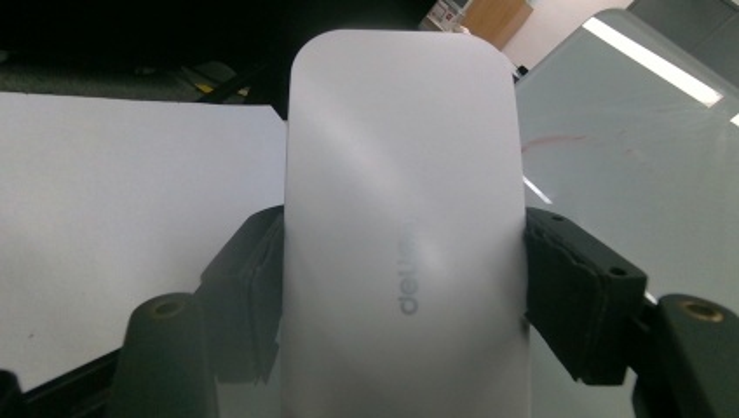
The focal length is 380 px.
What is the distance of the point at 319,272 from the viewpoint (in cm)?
8.7

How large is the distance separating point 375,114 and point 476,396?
0.069 metres

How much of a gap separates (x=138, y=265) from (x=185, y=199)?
78 mm

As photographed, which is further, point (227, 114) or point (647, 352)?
point (227, 114)

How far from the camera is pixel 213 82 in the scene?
1.636m

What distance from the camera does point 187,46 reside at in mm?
1560

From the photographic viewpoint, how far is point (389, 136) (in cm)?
9.1

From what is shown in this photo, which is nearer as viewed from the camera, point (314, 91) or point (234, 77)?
point (314, 91)

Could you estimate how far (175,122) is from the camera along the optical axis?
387 mm

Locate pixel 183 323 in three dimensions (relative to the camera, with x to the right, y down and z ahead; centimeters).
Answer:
(-3.0, 1.8, 6.0)

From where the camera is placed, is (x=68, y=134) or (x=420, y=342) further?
(x=68, y=134)

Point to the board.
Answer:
[628, 164]

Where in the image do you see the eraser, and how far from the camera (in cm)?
[405,199], 8.9 cm

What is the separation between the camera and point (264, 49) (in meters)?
1.624

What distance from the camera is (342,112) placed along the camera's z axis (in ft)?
0.303

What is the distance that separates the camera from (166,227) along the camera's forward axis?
301 millimetres

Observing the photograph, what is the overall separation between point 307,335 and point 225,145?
359 mm

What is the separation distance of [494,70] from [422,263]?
0.172 feet

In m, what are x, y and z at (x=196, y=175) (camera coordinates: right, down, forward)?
(-0.162, -0.031, 0.354)
